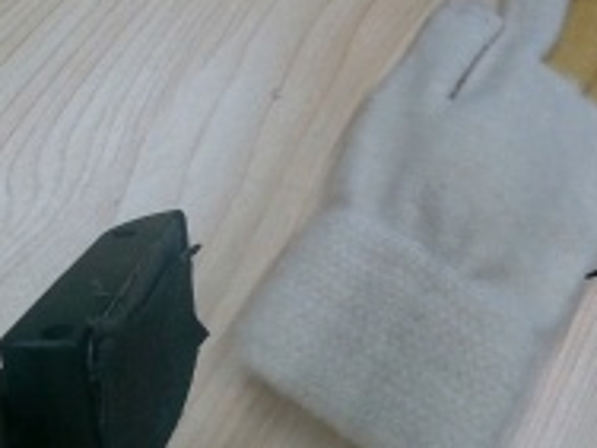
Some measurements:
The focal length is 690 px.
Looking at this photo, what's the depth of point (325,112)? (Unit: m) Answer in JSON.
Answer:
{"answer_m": 0.231}
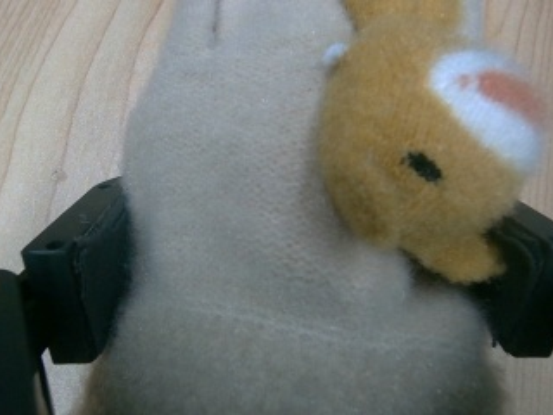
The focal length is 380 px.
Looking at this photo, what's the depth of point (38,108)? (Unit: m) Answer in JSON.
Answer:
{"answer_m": 0.113}
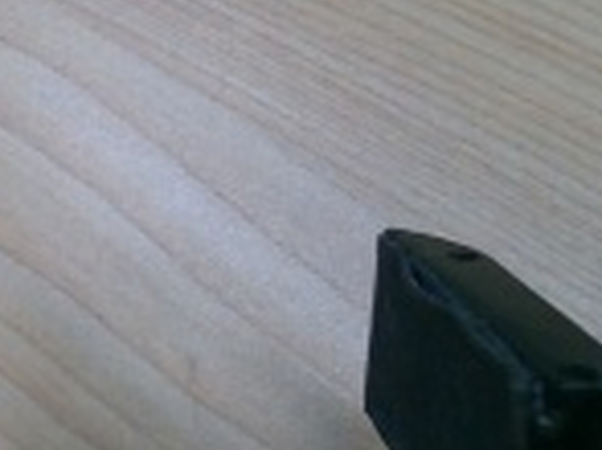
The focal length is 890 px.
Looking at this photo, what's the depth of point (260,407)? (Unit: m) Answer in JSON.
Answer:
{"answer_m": 0.125}
